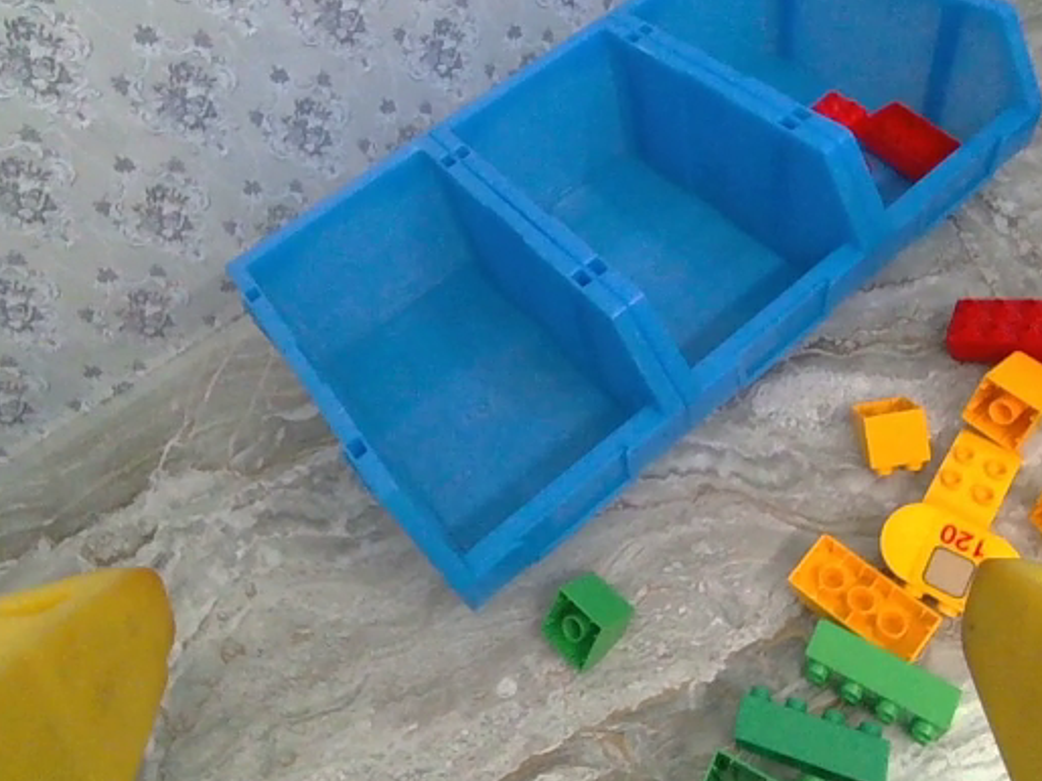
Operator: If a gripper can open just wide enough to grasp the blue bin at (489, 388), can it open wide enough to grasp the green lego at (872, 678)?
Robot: yes
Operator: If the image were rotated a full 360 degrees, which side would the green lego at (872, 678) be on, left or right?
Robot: right
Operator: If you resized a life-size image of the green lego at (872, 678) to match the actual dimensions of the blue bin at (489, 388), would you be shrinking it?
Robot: no
